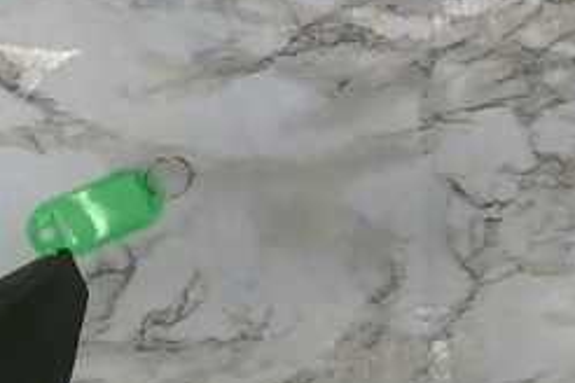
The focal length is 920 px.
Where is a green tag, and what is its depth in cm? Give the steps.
Position in the image: (78, 223)
Endpoints: (31, 241), (160, 188)
Size in pixels = √((160 − 31)² + (241 − 188)²) = 139 px
Actual size ≈ 4.9 cm
Distance from the camera = focal length × actual size ÷ size in pixels = 920 × 4.9 ÷ 139 = 32.4 cm
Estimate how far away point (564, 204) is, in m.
0.392
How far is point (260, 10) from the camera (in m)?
0.349
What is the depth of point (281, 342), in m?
0.359
